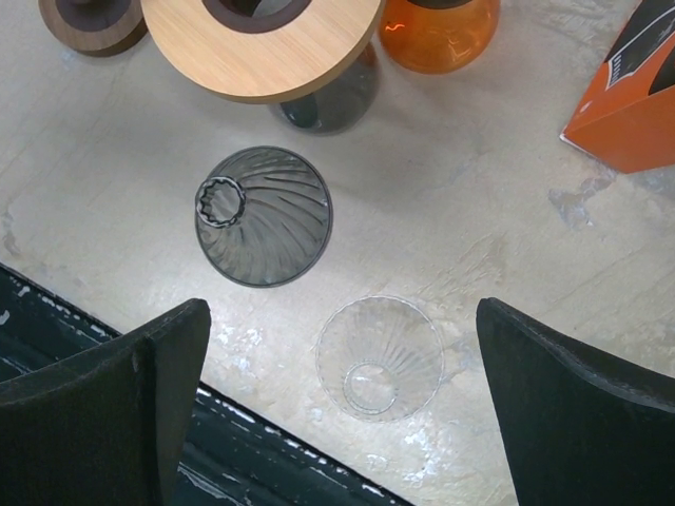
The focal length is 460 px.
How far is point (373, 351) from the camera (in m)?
0.343
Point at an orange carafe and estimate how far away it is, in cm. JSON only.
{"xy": [436, 32], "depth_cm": 29.0}
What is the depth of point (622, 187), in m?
0.321
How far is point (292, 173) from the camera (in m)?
0.350
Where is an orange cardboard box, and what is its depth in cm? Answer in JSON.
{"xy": [647, 123], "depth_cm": 24.7}
